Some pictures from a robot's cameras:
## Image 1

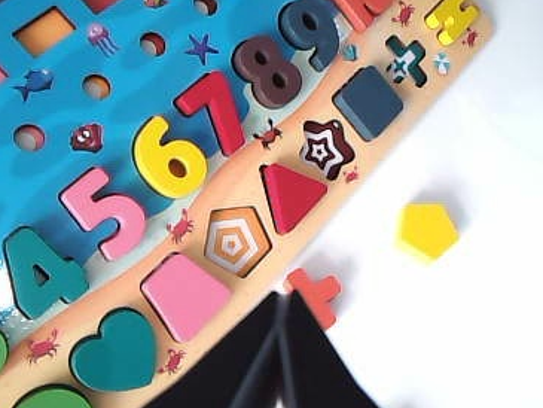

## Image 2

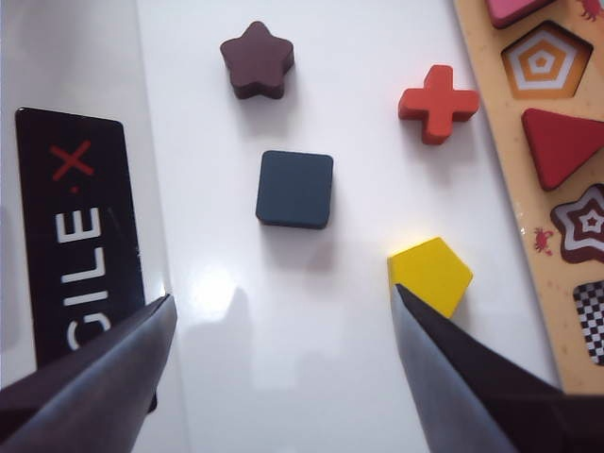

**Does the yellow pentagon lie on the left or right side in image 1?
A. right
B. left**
A

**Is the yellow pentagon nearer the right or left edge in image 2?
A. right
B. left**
A

